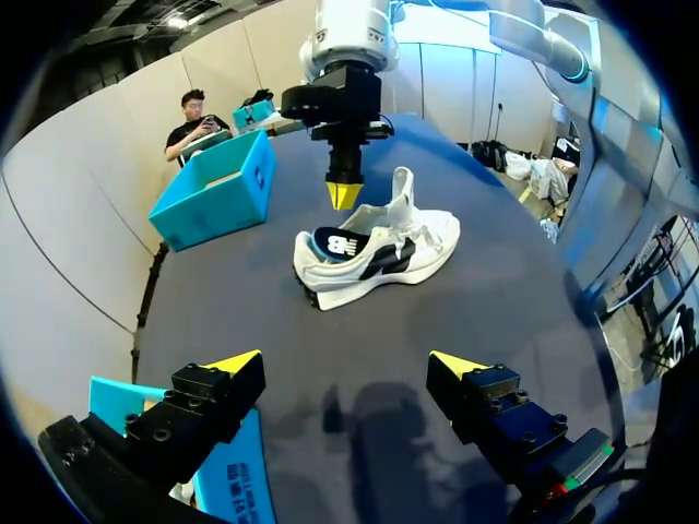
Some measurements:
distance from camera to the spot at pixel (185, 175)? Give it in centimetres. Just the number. 59
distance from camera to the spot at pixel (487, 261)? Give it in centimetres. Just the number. 37
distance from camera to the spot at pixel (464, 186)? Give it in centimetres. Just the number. 51
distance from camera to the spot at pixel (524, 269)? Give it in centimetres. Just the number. 35
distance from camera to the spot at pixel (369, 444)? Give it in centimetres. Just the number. 23
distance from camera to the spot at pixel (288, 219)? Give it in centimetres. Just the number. 51
